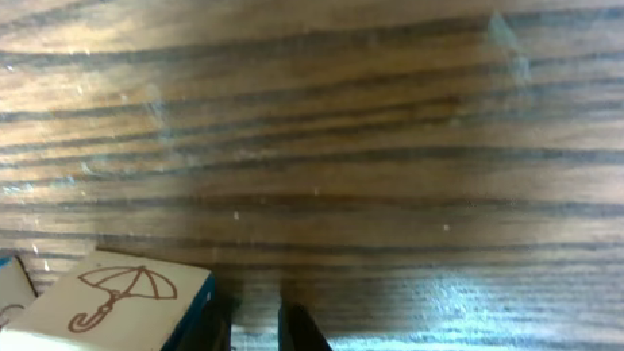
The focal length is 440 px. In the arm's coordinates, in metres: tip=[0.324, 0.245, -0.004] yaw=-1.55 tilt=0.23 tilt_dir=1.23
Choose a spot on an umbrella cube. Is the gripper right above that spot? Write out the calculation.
Umbrella cube: pixel (89, 342)
Spot straight below the gripper: (271, 311)
Gap right in the picture ≈ -0.028 m
Gap up in the picture ≈ 0.009 m, ignoring height (the point only appears below the landing spot because of the viewpoint)
Picture right, in the arm's axes = (cos(yaw), sin(yaw)) = (cos(-1.55), sin(-1.55)) = (0.021, -1.000)
Picture up, in the arm's axes = (-sin(yaw), cos(yaw)) = (1.000, 0.021)
Move = gap right · picture right + gap up · picture up = -0.028 · (0.021, -1.000) + 0.009 · (1.000, 0.021) = (0.008, 0.028) m
Goal = tip + move = (0.324, 0.245) + (0.008, 0.028) = (0.332, 0.273) m
Distance to move = √(0.008² + 0.028²) = 0.029 m
Lined up (within 0.02 m)? 0.029 ≥ 0.02, so no
